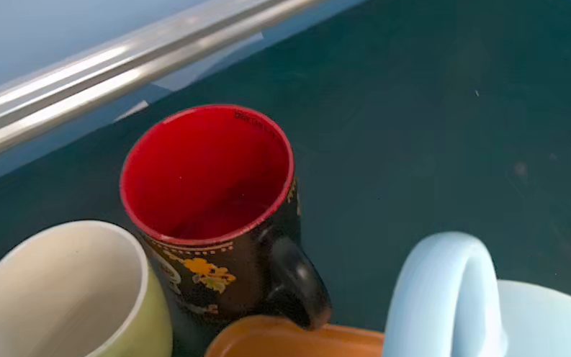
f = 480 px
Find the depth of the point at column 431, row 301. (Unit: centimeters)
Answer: Maybe 9 centimeters.
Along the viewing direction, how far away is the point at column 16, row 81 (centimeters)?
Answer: Roughly 40 centimeters from the viewpoint.
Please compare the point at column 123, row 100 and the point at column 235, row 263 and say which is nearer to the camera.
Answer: The closer one is the point at column 235, row 263.
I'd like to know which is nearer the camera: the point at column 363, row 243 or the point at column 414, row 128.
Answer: I'd say the point at column 363, row 243.
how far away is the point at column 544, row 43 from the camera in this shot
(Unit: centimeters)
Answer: The depth is 54 centimeters.
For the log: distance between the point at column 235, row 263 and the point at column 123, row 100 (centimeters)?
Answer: Straight line: 25 centimeters.
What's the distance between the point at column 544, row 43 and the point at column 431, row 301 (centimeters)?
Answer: The distance is about 57 centimeters.
